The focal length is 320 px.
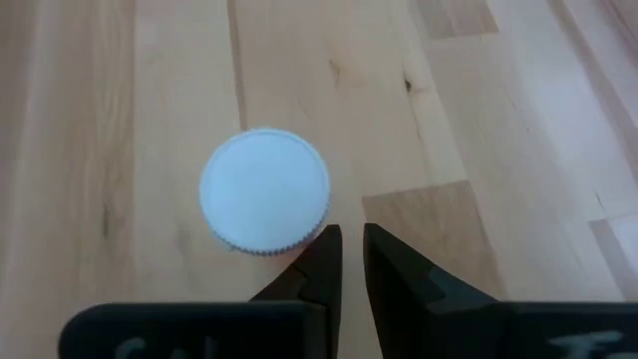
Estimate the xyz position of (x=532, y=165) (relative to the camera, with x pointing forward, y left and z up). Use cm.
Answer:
(13.8, -9.1, 0.8)

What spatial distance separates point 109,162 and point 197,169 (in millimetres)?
36

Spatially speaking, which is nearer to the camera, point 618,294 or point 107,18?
point 618,294

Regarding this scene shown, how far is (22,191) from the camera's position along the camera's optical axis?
123mm

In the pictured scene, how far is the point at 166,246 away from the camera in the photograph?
4.70 inches

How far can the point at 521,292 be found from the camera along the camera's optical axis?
12.0cm

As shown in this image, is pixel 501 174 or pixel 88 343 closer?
pixel 88 343

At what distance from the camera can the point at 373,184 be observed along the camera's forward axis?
132mm

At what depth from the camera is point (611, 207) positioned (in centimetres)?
13.4

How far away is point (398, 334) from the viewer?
7.1 centimetres

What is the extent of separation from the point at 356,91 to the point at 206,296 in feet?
0.344

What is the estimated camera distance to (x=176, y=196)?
126 mm

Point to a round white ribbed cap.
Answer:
(264, 192)

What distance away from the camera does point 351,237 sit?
124 mm

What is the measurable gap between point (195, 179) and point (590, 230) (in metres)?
0.161

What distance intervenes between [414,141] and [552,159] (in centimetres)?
6.2

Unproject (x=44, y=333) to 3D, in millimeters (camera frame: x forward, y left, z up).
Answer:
(108, 94, -51)
